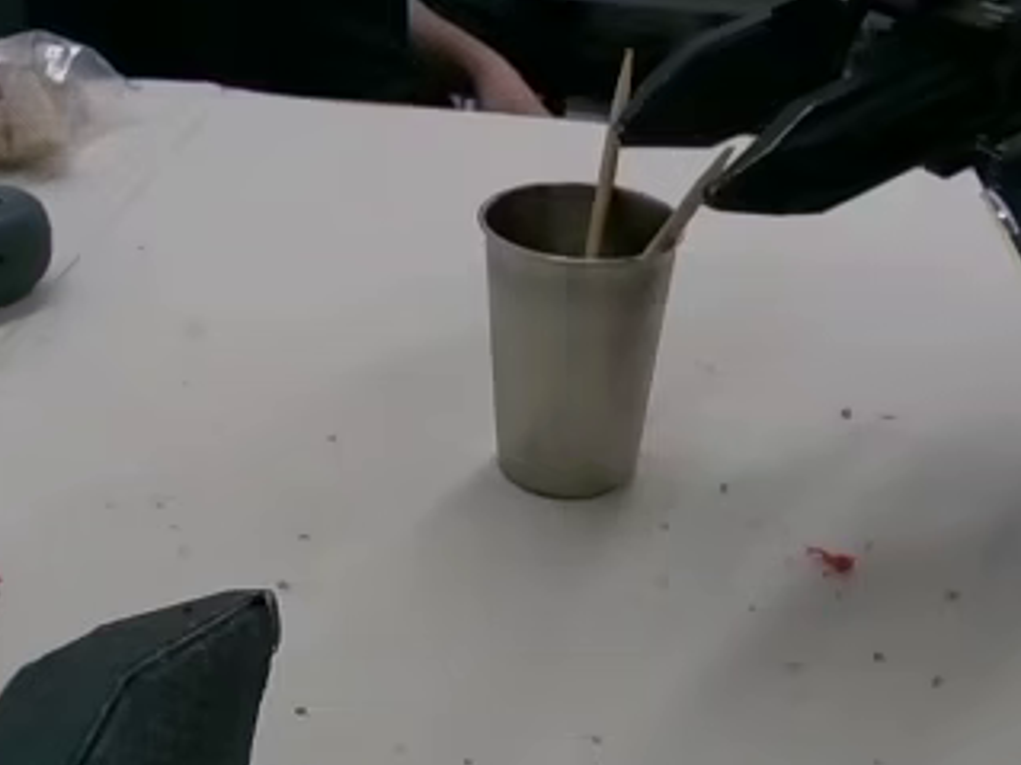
The estimated width of the cup is 4.9 cm.
Taking its longest dimension, the cup measures about 9.5 cm.
The distance from the camera to the cup is 35.6 cm.
